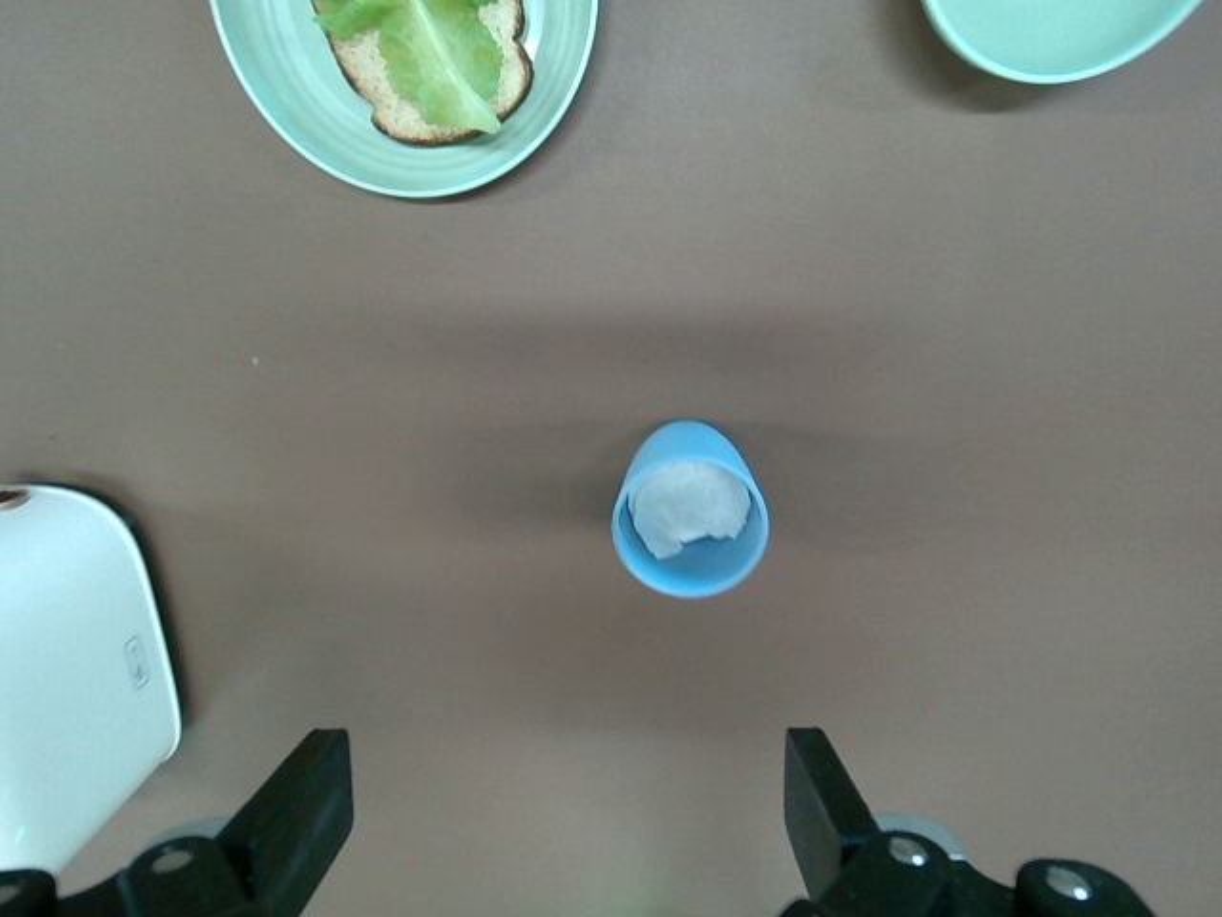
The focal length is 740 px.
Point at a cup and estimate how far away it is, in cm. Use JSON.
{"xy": [711, 564], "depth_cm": 41.4}
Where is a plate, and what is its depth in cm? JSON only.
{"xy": [277, 48], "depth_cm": 39.5}
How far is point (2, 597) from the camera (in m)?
0.400
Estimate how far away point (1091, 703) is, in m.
0.518
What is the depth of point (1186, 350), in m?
0.431
